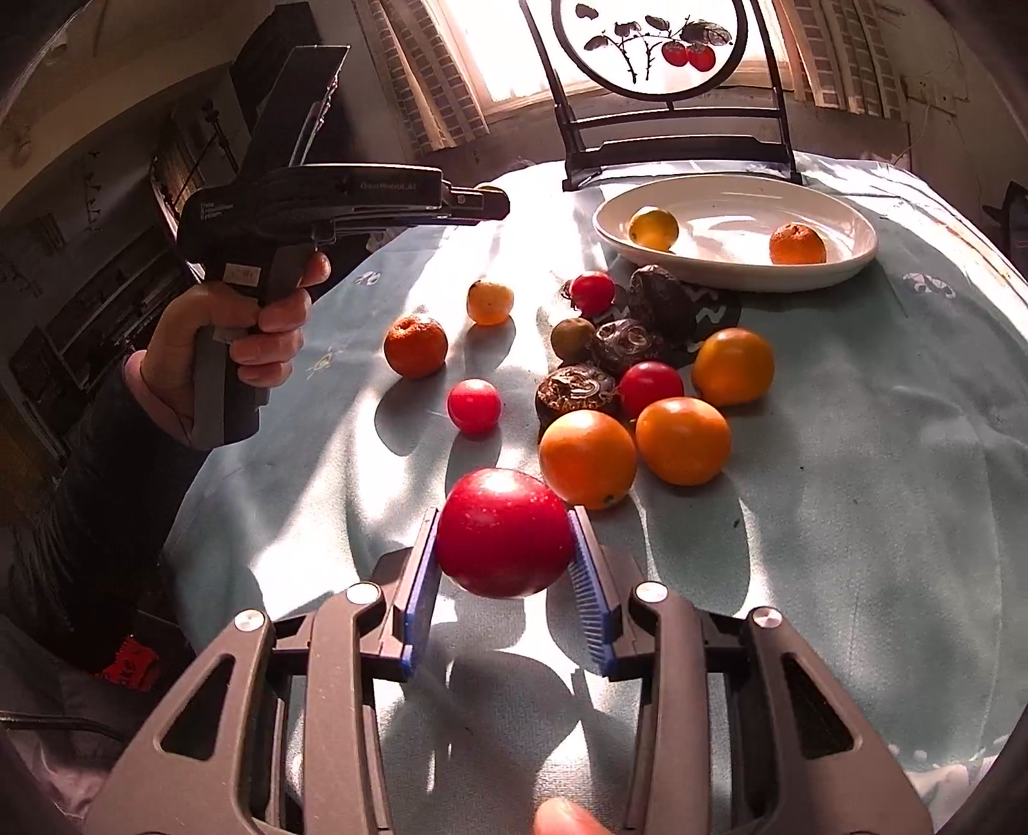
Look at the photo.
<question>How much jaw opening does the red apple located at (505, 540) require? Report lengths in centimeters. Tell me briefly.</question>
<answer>3.8 centimetres</answer>
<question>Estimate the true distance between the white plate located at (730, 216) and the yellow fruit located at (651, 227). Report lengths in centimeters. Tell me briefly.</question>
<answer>About 13.4 centimetres.</answer>
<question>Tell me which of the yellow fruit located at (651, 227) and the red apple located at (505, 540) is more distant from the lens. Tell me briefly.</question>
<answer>My answer is the yellow fruit.</answer>
